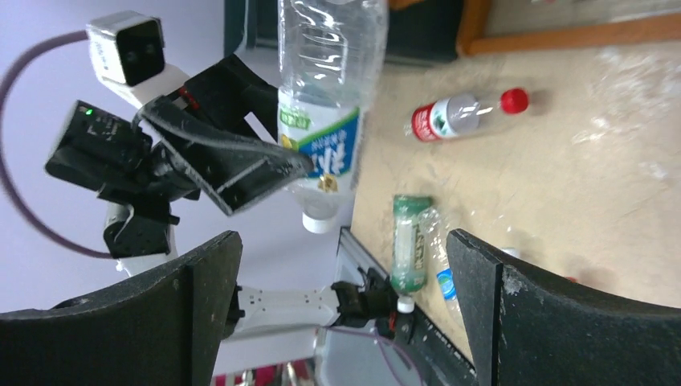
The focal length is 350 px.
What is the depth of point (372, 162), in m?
0.847
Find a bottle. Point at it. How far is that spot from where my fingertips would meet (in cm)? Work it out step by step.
Where the fingertips would meet: pixel (343, 234), depth ≈ 15.0 cm
Bottle: pixel (452, 118), depth ≈ 50.3 cm
Forward = object depth - fingertip depth = 50.3 - 15.0 = 35.3 cm
Right of the fingertips ≈ 15.5 cm
Down from the fingertips ≈ -13.0 cm
Straight-line distance = √(forward² + right² + down²) = √(35.3² + 15.5² + (-13.0)²) = 40.7 cm
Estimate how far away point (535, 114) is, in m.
0.443
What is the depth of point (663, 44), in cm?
32.1
